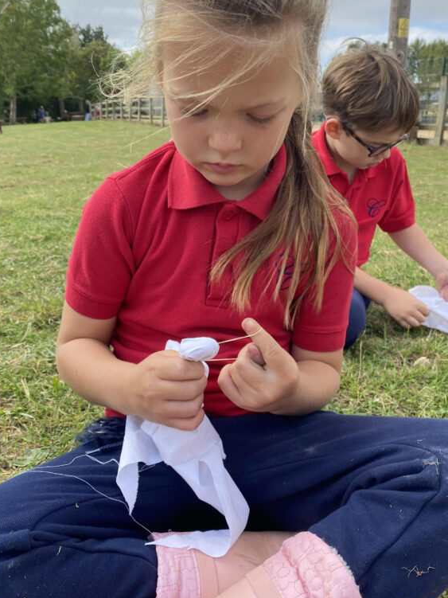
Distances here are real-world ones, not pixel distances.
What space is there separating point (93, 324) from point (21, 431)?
0.55 m

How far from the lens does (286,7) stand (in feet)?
3.55

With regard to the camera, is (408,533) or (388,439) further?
(388,439)

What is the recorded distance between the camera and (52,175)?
7.07 m

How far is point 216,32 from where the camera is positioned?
1.04 meters

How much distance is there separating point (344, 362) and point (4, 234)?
8.26 feet

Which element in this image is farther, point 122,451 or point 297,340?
point 297,340

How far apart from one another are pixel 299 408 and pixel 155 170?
1.99 ft

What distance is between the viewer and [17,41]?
101 feet

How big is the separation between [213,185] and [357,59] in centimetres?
120

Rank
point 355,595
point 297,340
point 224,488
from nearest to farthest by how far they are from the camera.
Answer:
point 355,595 < point 224,488 < point 297,340

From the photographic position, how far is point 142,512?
122 cm

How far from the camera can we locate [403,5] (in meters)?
7.52

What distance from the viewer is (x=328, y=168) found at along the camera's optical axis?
215cm

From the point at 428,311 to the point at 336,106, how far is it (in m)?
0.90

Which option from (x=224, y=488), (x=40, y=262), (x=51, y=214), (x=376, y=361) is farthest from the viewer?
(x=51, y=214)

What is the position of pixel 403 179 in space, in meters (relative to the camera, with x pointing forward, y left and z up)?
(2.50, -0.77, 0.51)

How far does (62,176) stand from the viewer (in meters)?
7.03

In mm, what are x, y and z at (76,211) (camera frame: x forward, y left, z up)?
(4680, 1155, 690)

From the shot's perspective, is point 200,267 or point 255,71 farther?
point 200,267

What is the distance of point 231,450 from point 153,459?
18 centimetres

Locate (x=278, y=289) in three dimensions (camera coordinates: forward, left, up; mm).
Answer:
(1309, -119, 22)

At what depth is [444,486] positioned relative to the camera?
3.39 ft
